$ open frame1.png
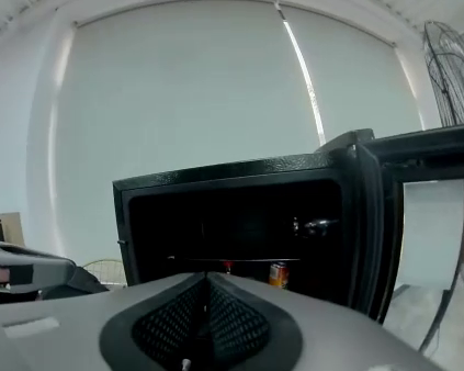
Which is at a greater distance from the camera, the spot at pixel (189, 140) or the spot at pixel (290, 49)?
The spot at pixel (290, 49)
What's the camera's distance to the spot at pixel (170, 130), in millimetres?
859 mm
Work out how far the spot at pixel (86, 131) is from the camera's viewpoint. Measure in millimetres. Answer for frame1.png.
764 mm
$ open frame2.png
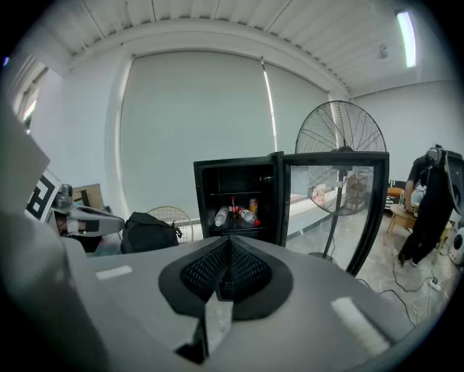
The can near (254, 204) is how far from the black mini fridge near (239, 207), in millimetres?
104 mm
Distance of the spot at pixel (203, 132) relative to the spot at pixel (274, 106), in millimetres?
990 mm
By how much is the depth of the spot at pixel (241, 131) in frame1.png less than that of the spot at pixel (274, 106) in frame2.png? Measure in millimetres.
281 mm
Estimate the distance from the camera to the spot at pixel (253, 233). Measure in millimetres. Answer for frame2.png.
613 mm
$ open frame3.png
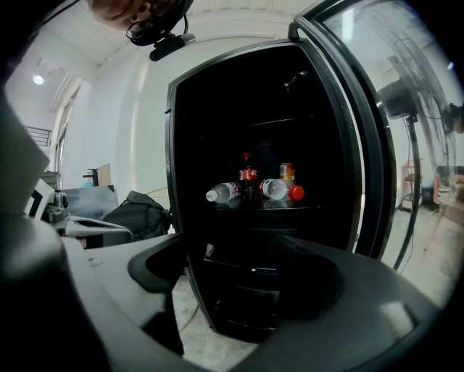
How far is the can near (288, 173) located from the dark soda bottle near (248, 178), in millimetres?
153 mm
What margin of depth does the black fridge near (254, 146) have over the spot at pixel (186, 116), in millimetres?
200 mm
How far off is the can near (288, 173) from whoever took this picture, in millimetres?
365 mm
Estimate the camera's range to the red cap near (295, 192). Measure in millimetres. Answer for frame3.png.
214 mm
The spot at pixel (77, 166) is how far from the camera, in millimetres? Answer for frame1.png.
749 mm
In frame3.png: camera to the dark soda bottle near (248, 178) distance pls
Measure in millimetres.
353 mm
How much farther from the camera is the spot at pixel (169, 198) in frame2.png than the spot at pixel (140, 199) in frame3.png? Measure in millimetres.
454 mm
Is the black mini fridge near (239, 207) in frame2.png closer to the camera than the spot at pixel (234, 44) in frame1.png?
Yes
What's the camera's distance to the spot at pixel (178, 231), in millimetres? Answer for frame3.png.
248 mm
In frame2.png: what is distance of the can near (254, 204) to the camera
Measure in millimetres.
743 mm
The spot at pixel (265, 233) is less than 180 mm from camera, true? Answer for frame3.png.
No
